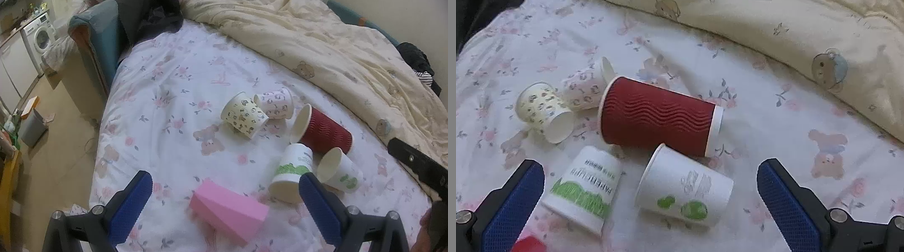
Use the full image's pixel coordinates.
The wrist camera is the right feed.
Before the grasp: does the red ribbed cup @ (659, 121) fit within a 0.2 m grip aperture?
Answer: Yep
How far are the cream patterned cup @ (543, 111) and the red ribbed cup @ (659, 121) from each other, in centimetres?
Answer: Somewhere around 15.7 cm.
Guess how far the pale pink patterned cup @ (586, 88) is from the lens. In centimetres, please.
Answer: Maybe 34.2 cm.
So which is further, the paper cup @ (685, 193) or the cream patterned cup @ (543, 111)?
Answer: The cream patterned cup sits farther back.
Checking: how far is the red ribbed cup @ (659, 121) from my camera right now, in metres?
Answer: 0.272 m or so.
